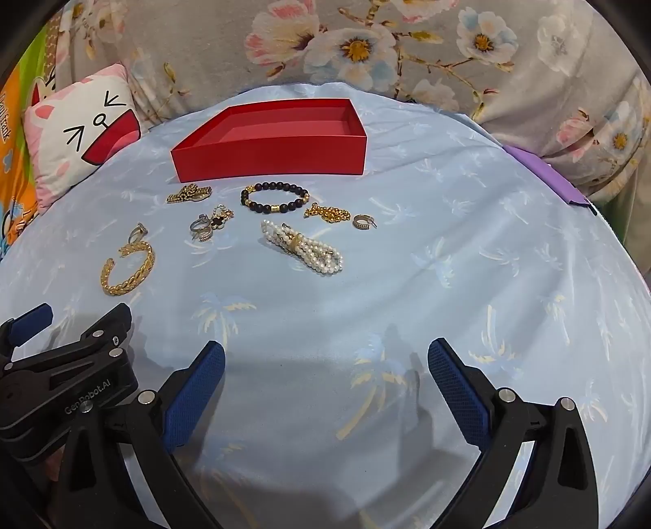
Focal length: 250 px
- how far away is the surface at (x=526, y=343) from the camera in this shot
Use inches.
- 5.2 inches
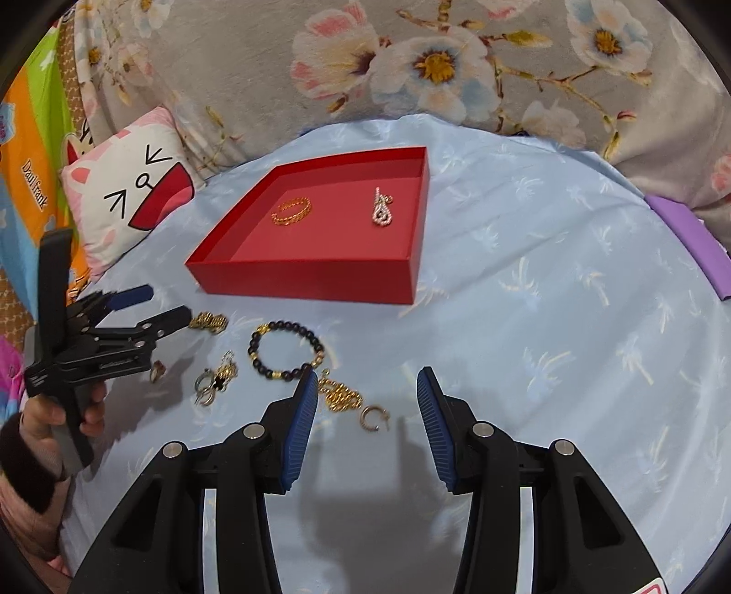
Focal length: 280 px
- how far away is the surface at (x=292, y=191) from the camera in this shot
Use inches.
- 16.7 inches
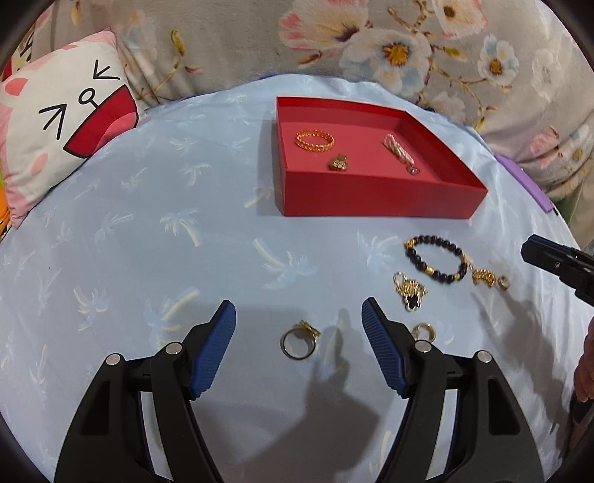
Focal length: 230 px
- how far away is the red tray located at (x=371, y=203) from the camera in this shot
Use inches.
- 7.9 inches
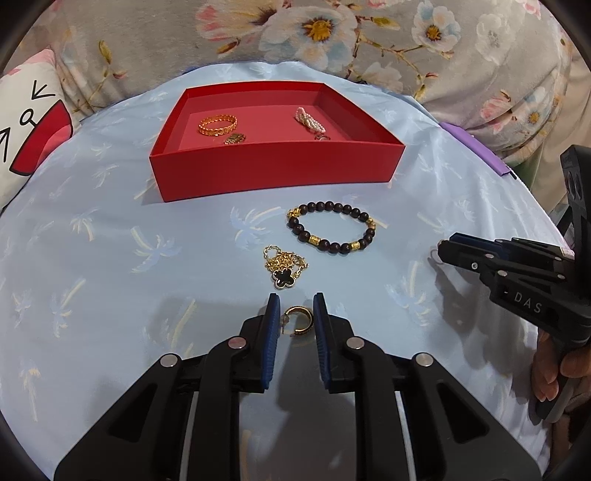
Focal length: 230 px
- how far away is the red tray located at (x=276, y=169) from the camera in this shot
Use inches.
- 7.4 inches
